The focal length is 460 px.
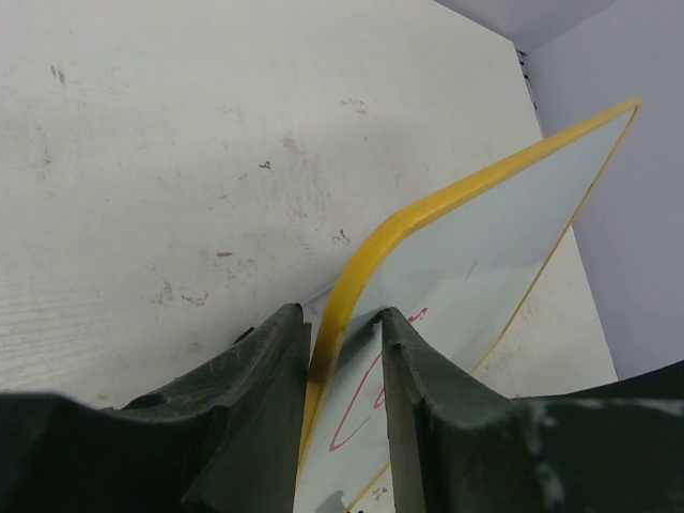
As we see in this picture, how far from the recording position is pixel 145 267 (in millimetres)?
305

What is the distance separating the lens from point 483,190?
0.529 ft

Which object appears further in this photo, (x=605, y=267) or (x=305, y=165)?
(x=605, y=267)

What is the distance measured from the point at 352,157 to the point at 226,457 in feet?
1.411

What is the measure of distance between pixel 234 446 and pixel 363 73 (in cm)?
51.5

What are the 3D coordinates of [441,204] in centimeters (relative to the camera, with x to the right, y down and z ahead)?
(3.0, -1.6, 13.8)

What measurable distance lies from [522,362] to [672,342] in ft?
1.367

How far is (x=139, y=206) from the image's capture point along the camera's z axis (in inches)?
12.34

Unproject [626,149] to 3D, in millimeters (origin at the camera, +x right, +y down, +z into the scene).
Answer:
(528, -199, 835)

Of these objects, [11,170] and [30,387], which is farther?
[11,170]

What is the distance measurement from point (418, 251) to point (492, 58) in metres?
0.766

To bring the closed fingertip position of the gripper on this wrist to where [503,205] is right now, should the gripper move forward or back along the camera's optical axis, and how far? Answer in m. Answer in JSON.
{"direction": "forward", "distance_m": 0.046}

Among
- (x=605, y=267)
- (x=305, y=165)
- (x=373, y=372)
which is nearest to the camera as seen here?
(x=373, y=372)

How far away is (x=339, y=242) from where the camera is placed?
0.429 meters

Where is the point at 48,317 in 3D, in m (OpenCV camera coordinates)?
(-0.164, 0.035, 0.262)

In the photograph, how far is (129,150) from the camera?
0.319 meters

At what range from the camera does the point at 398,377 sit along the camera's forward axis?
0.086m

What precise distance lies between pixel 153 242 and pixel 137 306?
0.147 feet

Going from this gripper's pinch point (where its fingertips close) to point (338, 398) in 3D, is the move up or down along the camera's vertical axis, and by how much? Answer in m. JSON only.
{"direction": "down", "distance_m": 0.029}

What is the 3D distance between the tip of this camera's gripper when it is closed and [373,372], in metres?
0.035

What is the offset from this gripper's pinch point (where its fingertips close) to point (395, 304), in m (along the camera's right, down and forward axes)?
(0.018, -0.003, 0.001)

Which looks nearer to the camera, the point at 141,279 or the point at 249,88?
the point at 141,279

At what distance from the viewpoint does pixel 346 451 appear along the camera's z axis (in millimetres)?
216

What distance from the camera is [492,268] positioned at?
0.245m

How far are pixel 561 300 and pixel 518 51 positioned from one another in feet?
1.729

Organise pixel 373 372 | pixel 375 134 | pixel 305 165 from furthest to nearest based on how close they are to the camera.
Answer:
pixel 375 134 > pixel 305 165 > pixel 373 372

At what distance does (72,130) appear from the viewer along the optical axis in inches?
11.70
